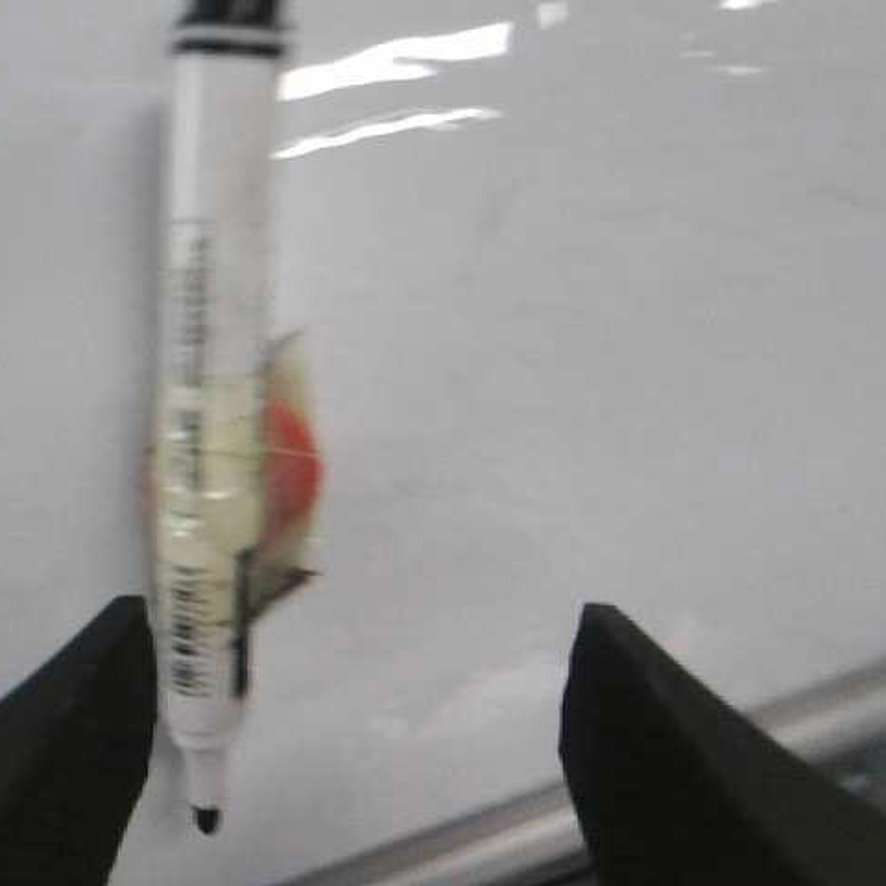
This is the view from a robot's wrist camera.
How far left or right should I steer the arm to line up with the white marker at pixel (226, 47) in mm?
19 mm to the left

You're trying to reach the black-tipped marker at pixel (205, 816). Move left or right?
left

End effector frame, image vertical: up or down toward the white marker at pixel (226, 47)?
up

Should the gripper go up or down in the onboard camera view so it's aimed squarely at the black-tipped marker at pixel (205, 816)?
down

